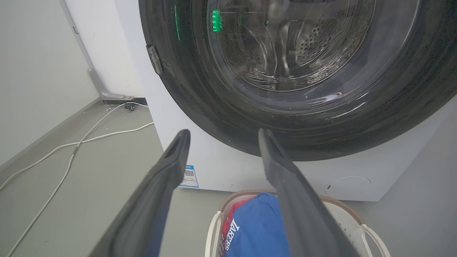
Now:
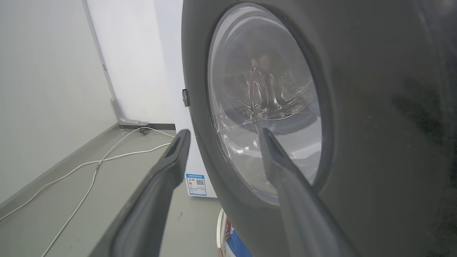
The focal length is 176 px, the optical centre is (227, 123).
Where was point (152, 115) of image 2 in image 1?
[138, 88]
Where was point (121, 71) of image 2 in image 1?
[95, 34]
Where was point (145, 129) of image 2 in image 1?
[131, 105]
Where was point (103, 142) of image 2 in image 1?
[84, 121]
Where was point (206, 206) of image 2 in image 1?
[198, 198]
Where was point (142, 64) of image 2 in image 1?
[119, 23]
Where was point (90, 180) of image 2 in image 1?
[66, 166]
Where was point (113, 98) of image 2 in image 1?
[90, 68]
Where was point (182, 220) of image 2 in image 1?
[169, 218]
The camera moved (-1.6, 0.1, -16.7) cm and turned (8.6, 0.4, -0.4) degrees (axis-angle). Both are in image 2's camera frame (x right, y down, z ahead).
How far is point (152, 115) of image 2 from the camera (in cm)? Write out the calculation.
Same point in image 1: (138, 88)
Lens distortion: small
Without the rotation = (138, 88) rotated by (-8.6, -0.4, 0.4) degrees = (138, 114)
Disparity in x = 138 - 152 = -14 px
Pixels from centre = 138 - 227 = -89 px
Depth = (focal length · move right - pixels from centre · move ahead) / disparity = (176 · (-1.6) - (-89) · (-16.7)) / (-14) = (-281.6 - 1486.3) / (-14) = -1767.9 / (-14) = 126.3 cm
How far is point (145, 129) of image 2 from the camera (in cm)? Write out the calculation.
Same point in image 1: (131, 105)
Lens distortion: small
Without the rotation = (131, 105) rotated by (-8.6, -0.4, 0.4) degrees = (130, 131)
Disparity in x = 130 - 145 = -15 px
Pixels from centre = 130 - 227 = -97 px
Depth = (focal length · move right - pixels from centre · move ahead) / disparity = (176 · (-1.6) - (-97) · (-16.7)) / (-15) = (-281.6 - 1619.9) / (-15) = -1901.5 / (-15) = 126.8 cm
